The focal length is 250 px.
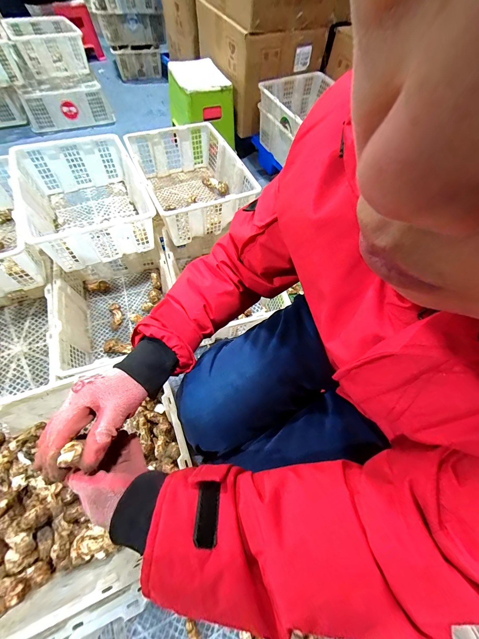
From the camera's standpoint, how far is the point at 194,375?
0.35 metres

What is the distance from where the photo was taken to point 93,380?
0.941 ft

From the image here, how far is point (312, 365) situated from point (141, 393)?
0.25m

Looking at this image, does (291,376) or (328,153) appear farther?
(291,376)

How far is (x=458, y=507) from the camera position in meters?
0.18

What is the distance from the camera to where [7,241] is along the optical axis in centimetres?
82.9

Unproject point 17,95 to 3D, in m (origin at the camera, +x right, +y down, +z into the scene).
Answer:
(-1.038, -1.043, 1.167)

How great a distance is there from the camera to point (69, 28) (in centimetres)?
128.8

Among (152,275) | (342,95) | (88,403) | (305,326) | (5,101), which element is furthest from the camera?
(5,101)

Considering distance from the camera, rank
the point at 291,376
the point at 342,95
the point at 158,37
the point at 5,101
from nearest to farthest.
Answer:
the point at 342,95 < the point at 291,376 < the point at 5,101 < the point at 158,37

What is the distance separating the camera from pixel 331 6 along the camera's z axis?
3.524 ft

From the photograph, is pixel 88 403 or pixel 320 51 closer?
pixel 88 403

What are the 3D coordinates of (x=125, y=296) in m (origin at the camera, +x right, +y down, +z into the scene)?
(-0.438, -0.087, 0.961)

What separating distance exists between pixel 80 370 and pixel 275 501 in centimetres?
62.1

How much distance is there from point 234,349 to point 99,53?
2.42m

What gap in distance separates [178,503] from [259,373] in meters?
0.17

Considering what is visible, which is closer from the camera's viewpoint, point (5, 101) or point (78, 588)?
point (78, 588)

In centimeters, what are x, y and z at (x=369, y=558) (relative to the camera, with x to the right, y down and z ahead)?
(10.1, 18.7, 19.5)

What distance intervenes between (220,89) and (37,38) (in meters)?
0.92

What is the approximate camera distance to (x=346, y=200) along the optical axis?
199 millimetres

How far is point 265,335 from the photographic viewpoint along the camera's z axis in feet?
1.26

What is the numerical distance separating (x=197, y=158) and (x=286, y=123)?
41.3 cm

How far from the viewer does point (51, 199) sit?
35.61 inches
